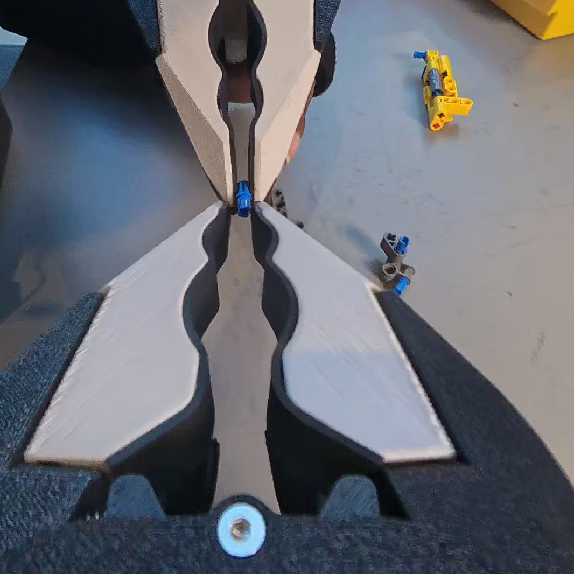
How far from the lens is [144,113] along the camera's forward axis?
0.919 ft

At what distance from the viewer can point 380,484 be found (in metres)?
0.07

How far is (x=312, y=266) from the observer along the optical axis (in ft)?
0.34

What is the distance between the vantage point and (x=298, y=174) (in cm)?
26.2

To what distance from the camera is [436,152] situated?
280 mm

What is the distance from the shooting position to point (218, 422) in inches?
7.39

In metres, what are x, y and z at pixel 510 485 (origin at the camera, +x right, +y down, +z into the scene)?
(0.030, 0.027, 0.066)

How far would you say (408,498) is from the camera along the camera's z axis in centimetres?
6.4

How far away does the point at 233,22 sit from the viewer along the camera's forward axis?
192 millimetres

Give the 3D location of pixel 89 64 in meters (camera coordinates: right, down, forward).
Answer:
(-0.150, -0.169, 0.297)

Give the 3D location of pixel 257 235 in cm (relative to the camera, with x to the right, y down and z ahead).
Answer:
(-1.0, -1.7, 13.2)

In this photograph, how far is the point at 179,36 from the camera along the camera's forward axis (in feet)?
0.50
